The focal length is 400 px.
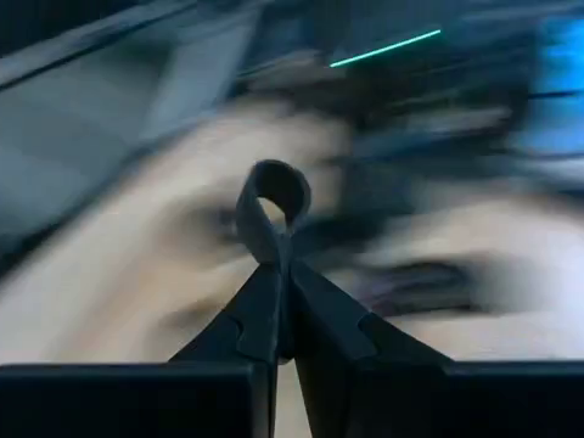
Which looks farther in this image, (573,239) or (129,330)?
(573,239)

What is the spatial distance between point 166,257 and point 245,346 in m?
0.290

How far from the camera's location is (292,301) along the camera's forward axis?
9.3cm

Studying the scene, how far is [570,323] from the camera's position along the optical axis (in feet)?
1.174

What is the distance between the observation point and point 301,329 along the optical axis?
3.48 inches

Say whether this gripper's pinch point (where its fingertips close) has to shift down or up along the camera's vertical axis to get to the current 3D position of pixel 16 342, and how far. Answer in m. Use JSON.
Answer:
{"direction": "down", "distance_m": 0.069}

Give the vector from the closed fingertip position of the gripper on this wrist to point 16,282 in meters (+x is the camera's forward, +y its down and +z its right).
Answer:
(0.181, 0.032, -0.216)

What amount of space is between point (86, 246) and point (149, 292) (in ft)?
0.245

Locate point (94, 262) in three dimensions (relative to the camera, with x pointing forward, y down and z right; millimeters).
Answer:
(317, 36, -165)

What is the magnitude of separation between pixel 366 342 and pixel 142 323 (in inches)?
10.22

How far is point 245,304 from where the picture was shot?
7.8 cm

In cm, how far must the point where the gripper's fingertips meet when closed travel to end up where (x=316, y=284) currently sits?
1.9

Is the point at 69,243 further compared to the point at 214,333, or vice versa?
the point at 69,243

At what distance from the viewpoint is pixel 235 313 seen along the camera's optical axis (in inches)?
2.91

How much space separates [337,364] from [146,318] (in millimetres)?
257

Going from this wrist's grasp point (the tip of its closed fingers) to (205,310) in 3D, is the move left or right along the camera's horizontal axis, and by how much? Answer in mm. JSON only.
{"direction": "left", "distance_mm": 68}

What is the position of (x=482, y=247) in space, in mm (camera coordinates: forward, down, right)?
(409, 28, 186)

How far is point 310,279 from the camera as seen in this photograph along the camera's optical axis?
0.309 feet

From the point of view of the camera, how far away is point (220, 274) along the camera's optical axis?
330 millimetres

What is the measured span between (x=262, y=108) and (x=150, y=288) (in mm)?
319

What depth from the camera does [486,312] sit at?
1.146 feet

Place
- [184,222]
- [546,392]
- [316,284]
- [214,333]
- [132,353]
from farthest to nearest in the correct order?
[184,222] → [132,353] → [316,284] → [214,333] → [546,392]

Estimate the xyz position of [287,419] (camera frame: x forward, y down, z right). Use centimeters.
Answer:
(26.2, 13.2, -0.3)

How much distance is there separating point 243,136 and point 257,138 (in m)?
0.017

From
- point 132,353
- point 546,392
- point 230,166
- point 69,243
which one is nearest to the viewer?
point 546,392

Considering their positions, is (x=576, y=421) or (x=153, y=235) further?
(x=153, y=235)

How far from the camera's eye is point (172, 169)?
41.8 cm
